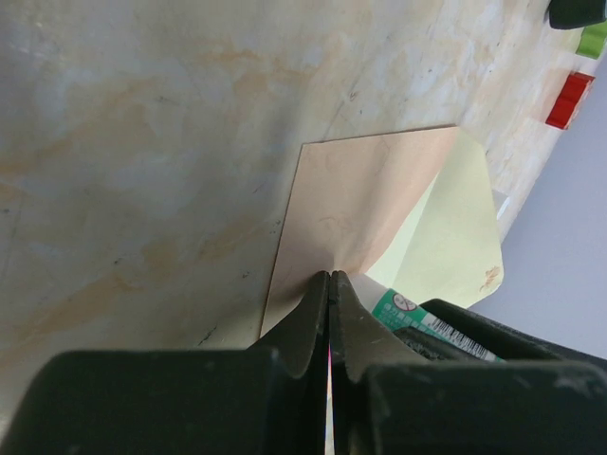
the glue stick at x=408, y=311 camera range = 0.15 m
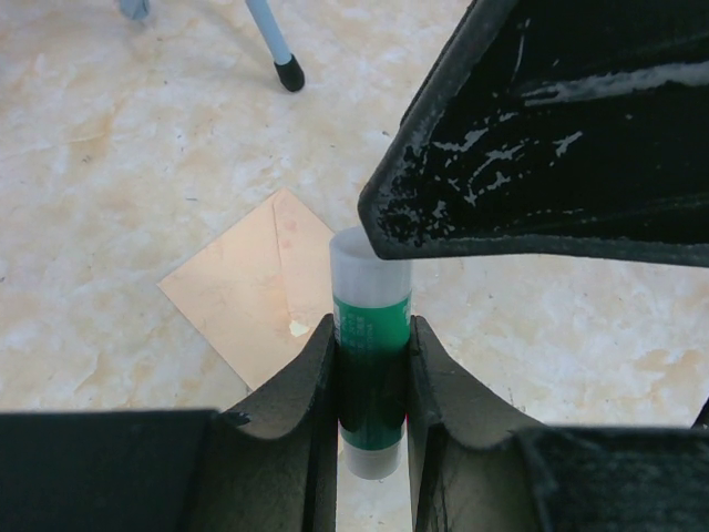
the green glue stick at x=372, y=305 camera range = 0.11 m
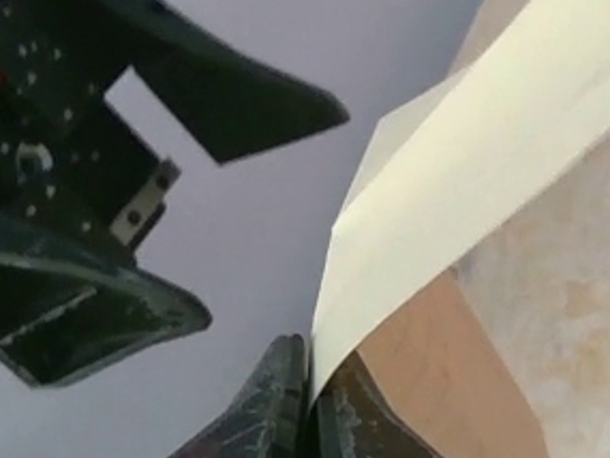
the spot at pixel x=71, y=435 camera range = 0.93 m
